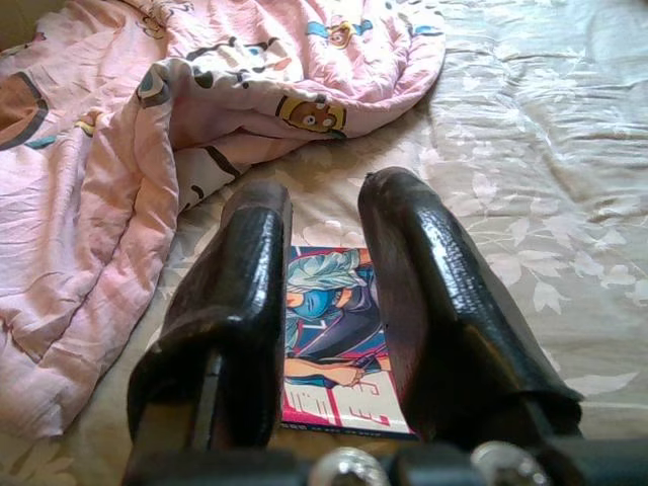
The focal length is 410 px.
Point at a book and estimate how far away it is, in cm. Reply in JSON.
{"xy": [338, 379], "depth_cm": 27.9}
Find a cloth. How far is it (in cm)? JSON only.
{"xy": [237, 81], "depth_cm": 37.8}
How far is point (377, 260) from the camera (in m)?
0.098
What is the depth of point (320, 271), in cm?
33.7
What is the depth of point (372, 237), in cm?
10.1
